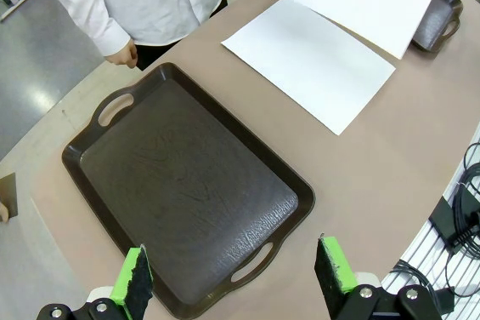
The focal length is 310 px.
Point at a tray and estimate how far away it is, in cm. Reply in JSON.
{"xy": [175, 178], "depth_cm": 52.1}
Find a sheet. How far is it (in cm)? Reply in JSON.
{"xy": [307, 55], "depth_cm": 57.7}
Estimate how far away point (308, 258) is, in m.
0.447
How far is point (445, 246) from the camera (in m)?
0.528
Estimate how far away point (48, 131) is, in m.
1.675
